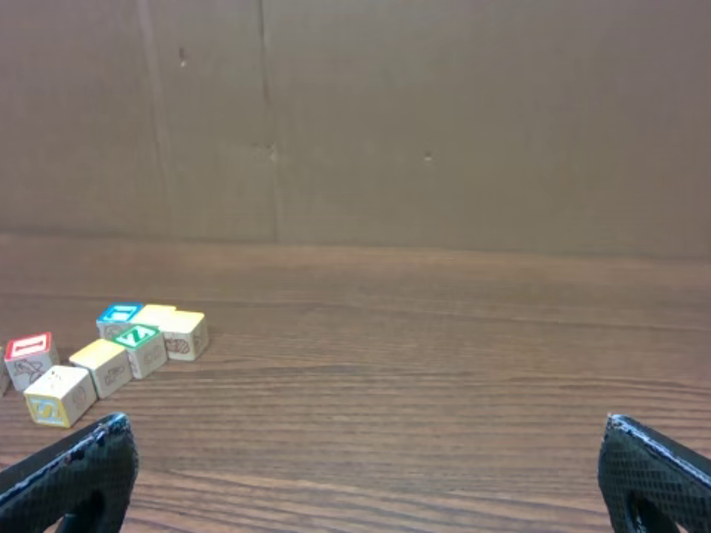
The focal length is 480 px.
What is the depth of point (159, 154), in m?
0.610
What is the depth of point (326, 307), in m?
0.496
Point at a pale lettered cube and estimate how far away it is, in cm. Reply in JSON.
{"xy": [61, 394], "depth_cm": 33.3}
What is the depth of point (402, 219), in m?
0.618
